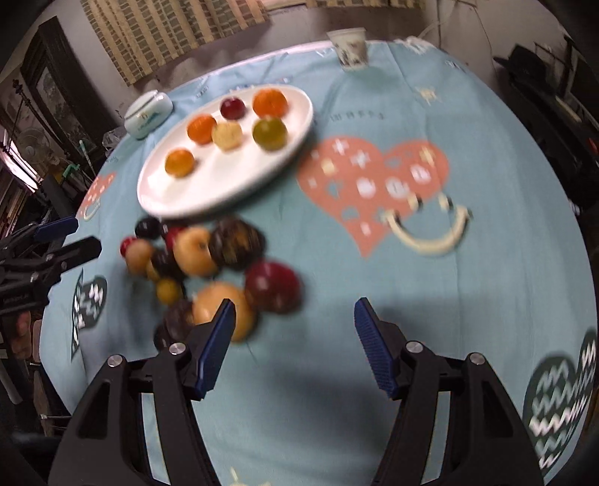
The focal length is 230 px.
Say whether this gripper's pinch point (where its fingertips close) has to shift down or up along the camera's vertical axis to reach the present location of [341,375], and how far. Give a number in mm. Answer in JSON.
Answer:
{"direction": "down", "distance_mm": 52}

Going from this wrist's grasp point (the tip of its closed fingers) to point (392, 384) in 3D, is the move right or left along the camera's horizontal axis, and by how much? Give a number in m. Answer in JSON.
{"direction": "right", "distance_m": 0.030}

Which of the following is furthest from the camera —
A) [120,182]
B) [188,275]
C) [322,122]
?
[120,182]

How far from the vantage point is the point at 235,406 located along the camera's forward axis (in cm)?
13.7

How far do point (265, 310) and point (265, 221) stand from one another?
87 millimetres

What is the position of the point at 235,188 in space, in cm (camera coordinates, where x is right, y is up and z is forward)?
(-5.3, 4.8, 19.0)

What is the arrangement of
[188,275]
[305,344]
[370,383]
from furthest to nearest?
[188,275], [305,344], [370,383]

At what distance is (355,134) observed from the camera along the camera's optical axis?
0.758ft

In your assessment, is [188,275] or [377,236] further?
[188,275]

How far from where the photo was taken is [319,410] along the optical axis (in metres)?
0.125

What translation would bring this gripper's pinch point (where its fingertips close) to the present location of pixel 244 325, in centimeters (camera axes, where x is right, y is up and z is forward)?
(-3.7, -2.0, 2.0)

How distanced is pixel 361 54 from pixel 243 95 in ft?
0.738

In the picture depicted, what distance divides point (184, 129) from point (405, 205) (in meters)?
0.349

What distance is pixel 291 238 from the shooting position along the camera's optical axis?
193 millimetres

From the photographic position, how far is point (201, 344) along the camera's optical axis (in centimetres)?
7.6

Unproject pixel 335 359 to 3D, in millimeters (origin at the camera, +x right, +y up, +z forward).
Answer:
(26, -78, 141)

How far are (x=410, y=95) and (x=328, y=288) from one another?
28.6 cm

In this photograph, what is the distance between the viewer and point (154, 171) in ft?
0.930

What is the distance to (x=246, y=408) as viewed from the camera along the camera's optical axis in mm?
135

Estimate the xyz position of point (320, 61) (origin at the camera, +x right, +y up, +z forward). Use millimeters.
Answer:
(50, 387, 372)

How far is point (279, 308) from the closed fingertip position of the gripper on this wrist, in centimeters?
2.2

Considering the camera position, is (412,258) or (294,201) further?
(294,201)

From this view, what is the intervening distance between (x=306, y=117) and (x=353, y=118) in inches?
2.68

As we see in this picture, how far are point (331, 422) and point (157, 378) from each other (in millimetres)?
121

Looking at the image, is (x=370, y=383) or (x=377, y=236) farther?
(x=377, y=236)

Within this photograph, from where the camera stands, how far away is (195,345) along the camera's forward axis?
7.6 cm

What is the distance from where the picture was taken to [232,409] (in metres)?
0.136
